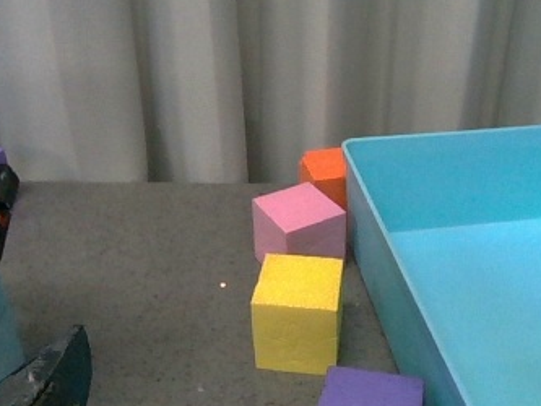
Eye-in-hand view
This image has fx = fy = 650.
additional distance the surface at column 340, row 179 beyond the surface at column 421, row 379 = 204 mm.
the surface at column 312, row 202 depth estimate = 554 mm.
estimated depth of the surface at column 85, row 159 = 696 mm.
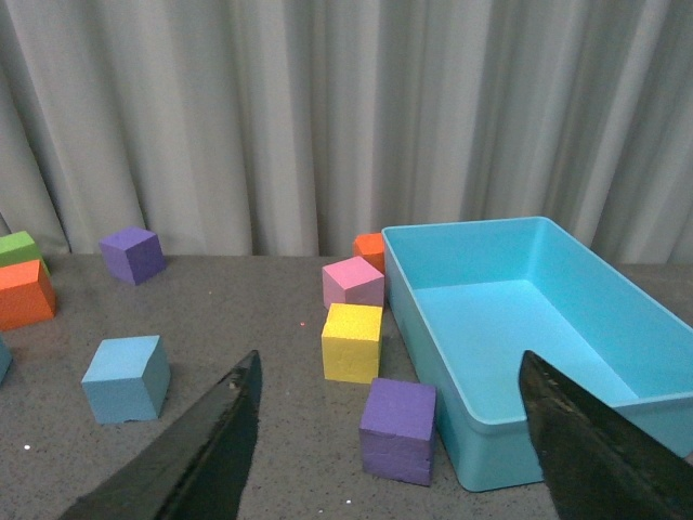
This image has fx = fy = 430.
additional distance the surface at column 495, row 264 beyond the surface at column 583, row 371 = 147 mm.
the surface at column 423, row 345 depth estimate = 421 mm.
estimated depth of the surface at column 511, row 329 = 541 mm.
